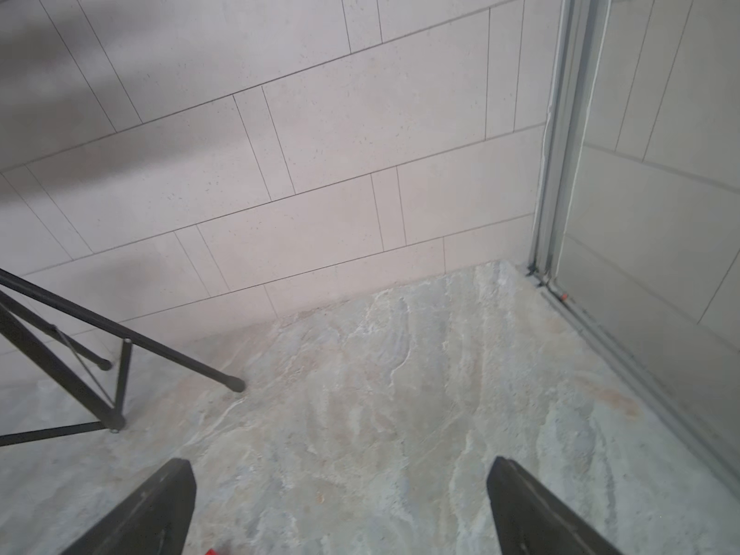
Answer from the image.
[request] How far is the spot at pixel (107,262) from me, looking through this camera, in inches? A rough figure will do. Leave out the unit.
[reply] 18
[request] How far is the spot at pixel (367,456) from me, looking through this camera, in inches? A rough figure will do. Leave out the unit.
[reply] 13
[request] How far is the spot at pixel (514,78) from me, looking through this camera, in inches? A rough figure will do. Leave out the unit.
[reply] 17
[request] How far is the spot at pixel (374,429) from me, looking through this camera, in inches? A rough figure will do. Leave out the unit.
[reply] 14
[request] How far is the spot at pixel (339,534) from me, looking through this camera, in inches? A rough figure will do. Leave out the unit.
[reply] 11
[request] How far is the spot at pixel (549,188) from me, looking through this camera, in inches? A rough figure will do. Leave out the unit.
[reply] 20
